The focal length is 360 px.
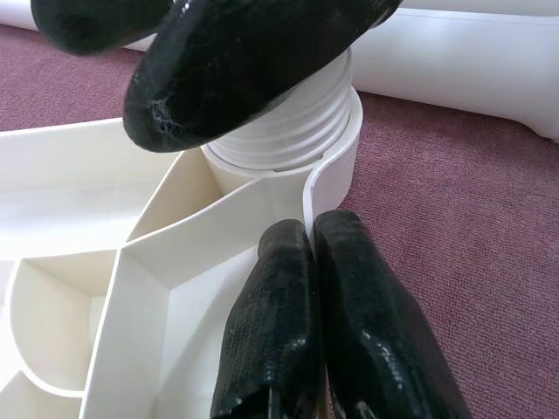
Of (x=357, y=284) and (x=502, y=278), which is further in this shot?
(x=502, y=278)

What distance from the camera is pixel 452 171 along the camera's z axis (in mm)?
140

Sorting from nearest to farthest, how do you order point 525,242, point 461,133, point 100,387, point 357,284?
1. point 357,284
2. point 100,387
3. point 525,242
4. point 461,133

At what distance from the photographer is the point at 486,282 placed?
11.5cm

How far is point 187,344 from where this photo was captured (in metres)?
0.133

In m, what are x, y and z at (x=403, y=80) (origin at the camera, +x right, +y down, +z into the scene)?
(0.055, -0.058, 0.159)

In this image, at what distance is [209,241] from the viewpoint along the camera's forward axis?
0.132 metres

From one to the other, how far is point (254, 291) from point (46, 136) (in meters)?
0.134

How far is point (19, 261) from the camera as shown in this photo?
0.453 ft

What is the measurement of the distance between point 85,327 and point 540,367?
6.29 inches

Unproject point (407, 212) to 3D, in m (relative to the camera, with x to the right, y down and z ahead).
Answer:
(0.047, 0.001, 0.132)

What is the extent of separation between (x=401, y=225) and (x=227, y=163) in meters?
0.066

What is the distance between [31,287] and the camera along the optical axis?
13.4 centimetres

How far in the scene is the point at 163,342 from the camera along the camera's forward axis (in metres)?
0.134

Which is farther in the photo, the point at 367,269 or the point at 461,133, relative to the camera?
the point at 461,133

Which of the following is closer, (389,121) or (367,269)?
(367,269)

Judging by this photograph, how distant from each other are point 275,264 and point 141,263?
0.266 ft

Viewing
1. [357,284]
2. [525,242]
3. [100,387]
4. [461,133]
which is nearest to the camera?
[357,284]

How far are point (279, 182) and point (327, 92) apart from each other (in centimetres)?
3.3

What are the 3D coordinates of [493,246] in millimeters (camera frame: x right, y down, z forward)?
(74, 13, 122)

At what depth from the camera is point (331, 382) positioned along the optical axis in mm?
62

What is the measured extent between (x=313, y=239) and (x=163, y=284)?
0.253 feet

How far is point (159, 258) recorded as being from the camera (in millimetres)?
132
